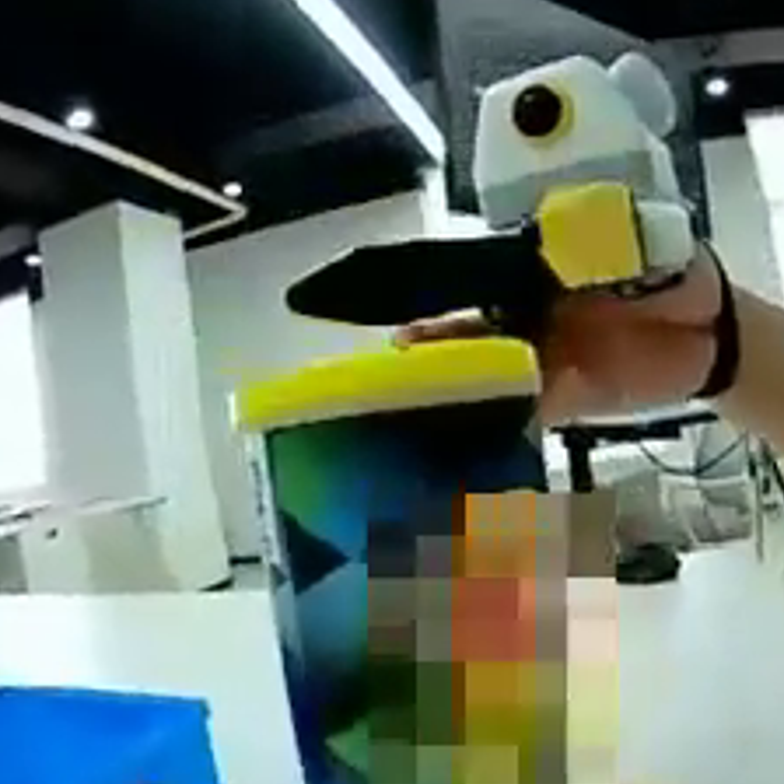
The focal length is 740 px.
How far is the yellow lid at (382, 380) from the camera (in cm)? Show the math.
True size ≈ 5.9 cm
Endpoints: (236, 401), (535, 360)
Size in pixels = √((535 − 236)² + (401 − 360)²) = 302 px
Depth = focal length × true size ÷ size in pixels = 740 × 5.9 ÷ 302 = 14.5 cm
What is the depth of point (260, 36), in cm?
319.4
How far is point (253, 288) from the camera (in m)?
5.311
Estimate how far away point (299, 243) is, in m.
5.235
